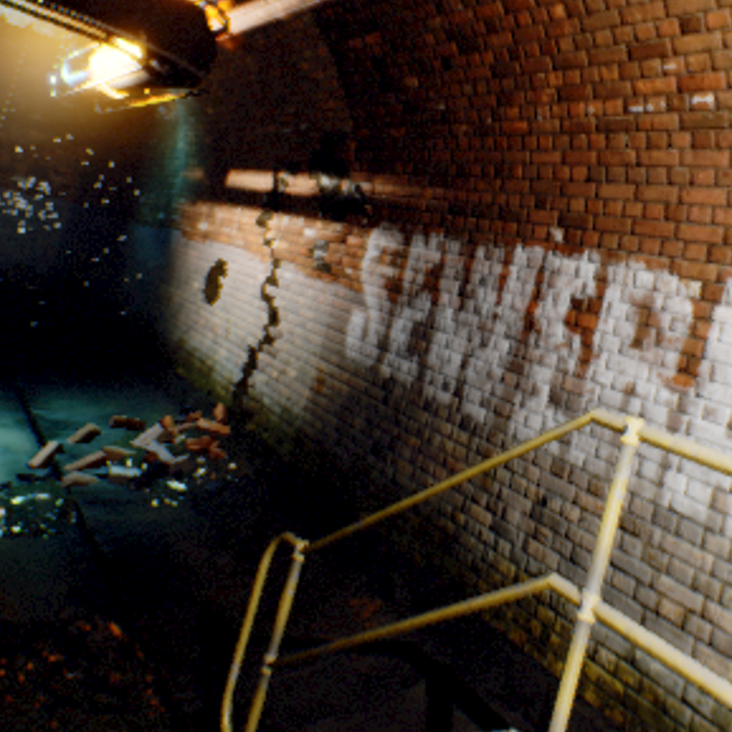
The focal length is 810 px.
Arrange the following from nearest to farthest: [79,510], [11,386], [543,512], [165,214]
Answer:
[543,512] → [79,510] → [11,386] → [165,214]

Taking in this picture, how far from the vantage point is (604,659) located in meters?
4.03

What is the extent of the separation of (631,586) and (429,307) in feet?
8.55

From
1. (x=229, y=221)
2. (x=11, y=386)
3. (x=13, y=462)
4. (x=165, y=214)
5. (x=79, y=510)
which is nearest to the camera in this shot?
(x=79, y=510)

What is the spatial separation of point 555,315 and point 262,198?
5.23 m

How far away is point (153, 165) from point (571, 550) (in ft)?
38.0

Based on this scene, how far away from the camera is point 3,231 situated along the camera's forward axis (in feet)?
49.7

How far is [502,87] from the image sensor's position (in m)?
4.93

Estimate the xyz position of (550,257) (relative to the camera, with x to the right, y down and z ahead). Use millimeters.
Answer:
(1128, -663, 4749)

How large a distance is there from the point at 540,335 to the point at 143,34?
3.37m

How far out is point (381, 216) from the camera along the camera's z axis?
21.9 ft

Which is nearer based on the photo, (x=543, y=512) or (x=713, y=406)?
(x=713, y=406)

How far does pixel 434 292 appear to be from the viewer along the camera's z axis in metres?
5.86

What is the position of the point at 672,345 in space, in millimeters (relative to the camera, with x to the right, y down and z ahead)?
(1537, -99, 3868)

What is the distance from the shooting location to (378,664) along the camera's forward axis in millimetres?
4922

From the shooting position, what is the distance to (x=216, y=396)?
30.6 feet

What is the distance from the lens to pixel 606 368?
168 inches

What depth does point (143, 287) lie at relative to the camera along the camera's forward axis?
507 inches

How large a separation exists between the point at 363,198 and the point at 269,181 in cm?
238

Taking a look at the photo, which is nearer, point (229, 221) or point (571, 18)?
point (571, 18)

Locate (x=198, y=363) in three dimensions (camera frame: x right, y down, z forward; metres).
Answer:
(-1.84, -0.10, 10.03)

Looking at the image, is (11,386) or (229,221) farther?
(11,386)

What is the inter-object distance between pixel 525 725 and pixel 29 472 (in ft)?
17.7
